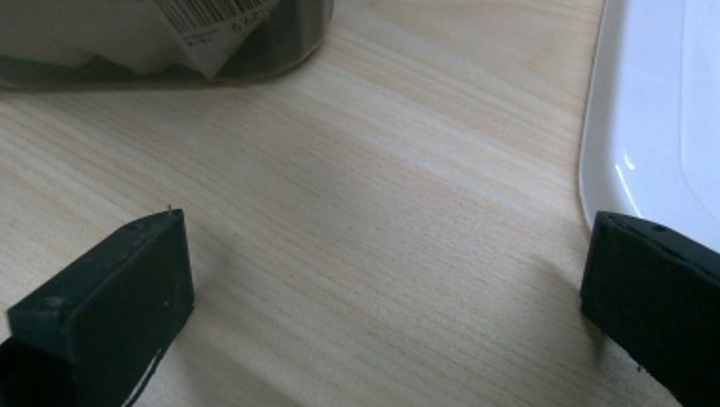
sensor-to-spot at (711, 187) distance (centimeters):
10.9
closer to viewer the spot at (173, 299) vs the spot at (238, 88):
spot at (173, 299)
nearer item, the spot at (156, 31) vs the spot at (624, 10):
spot at (156, 31)
